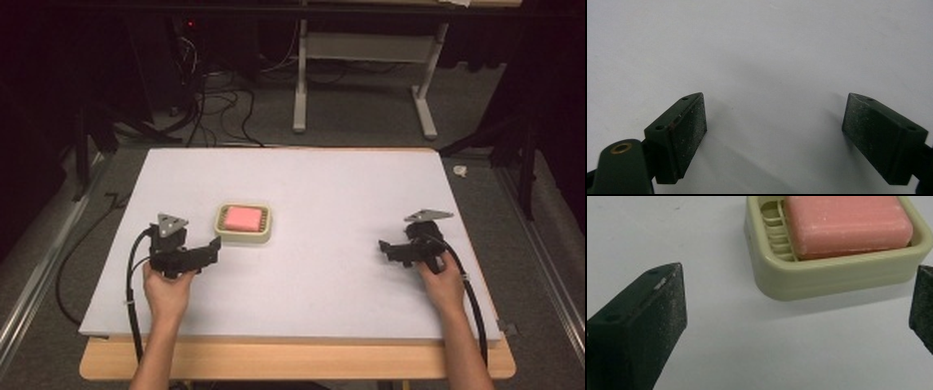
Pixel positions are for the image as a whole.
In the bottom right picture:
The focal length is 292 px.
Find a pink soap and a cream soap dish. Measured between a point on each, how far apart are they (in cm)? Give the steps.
Pink soap: pixel (847, 218), depth ≈ 18.5 cm
Cream soap dish: pixel (834, 272), depth ≈ 18.3 cm
Offset in the image plane ≈ 3.6 cm
Depth offset = 18.5 − 18.3 = 0.2 cm
Distance = √(offset in the image plane² + depth offset²) = √(3.6² + 0.2²) = 3.6 cm
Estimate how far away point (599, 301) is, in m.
0.19
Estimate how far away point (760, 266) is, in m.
0.18
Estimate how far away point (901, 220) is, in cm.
18.7
